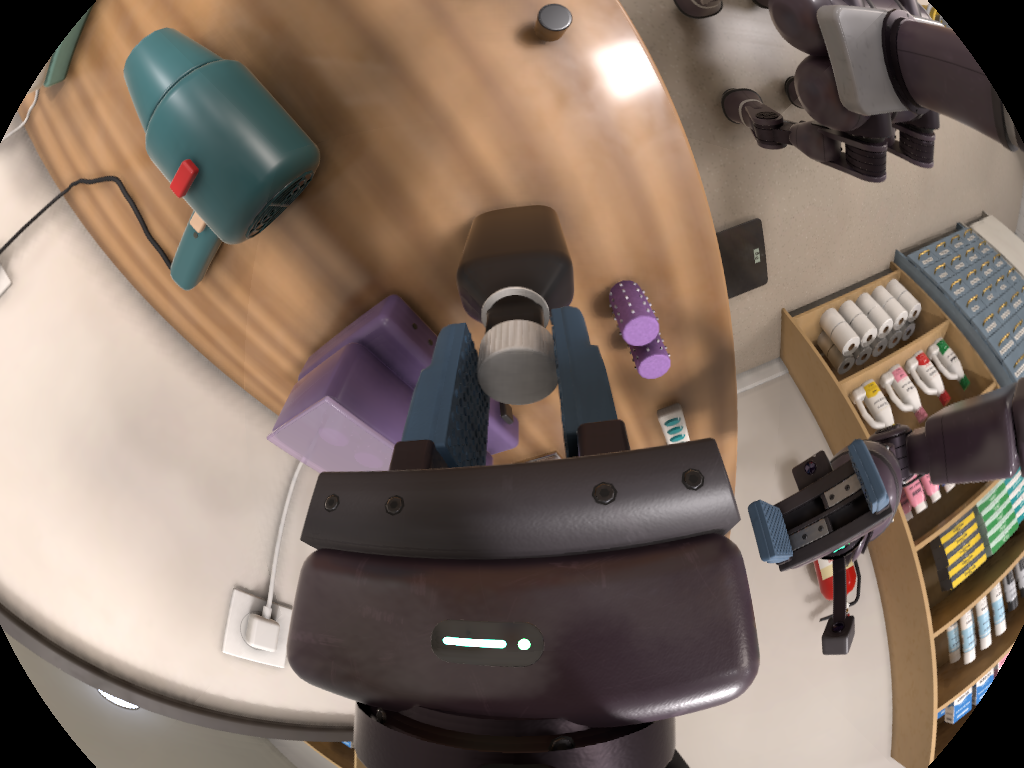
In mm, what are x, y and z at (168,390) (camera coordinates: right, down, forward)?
(-405, 8, 256)

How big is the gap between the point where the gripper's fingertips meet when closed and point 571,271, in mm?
57

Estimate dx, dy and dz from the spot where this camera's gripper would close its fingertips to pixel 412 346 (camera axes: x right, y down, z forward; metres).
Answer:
(-0.079, -0.017, 0.124)

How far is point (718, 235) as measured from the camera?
92.7 cm

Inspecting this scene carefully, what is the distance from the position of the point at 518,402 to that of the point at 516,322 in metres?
0.032

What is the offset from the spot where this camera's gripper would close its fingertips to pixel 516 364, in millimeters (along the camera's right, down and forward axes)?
(-1, 5, -13)

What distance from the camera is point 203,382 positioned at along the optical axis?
11.96 inches

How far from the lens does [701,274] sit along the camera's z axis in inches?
9.42

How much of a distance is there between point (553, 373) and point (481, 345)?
0.096ft

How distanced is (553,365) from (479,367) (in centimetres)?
2.6

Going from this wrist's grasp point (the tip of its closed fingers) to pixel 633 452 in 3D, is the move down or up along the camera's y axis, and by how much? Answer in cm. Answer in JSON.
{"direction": "down", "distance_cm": 2.5}

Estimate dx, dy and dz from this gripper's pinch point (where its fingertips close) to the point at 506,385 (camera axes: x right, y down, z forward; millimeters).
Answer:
(-4, 12, -5)

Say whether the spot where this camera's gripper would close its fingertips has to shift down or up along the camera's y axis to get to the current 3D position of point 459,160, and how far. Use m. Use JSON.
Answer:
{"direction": "up", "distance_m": 0.132}

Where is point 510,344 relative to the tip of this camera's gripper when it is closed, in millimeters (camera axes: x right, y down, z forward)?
(-3, -2, -16)

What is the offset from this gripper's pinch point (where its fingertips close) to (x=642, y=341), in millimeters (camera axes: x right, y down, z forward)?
(91, -19, 100)

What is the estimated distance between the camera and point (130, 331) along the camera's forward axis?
0.215 m

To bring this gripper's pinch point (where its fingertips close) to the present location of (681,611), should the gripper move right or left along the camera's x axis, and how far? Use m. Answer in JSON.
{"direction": "right", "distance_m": 0.025}

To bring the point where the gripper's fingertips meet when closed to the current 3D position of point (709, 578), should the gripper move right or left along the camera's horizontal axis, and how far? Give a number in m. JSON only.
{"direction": "right", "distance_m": 0.031}

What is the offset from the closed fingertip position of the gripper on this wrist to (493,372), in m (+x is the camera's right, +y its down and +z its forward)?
(-0.009, 0.008, -0.010)

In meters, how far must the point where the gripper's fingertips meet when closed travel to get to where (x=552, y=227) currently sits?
0.091
